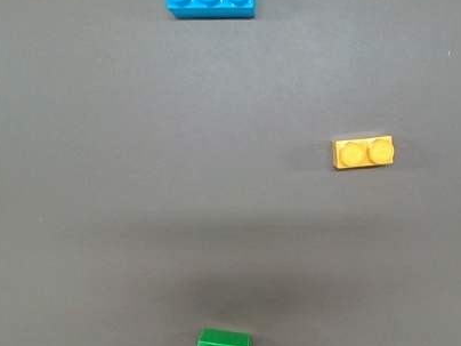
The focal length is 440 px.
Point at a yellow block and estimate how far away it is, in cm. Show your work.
Location: (368, 152)
Opposite edges: (334, 155), (393, 149)
Size in pixels = sqrt((393 - 334)^2 + (155 - 149)^2) = 59 px
Actual size ≈ 6.3 cm
Distance = focal length * actual size / size in pixels = 440 * 6.3 / 59 = 47.0 cm
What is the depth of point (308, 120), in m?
0.524
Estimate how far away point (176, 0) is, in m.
0.463
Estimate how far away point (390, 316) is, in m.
0.567
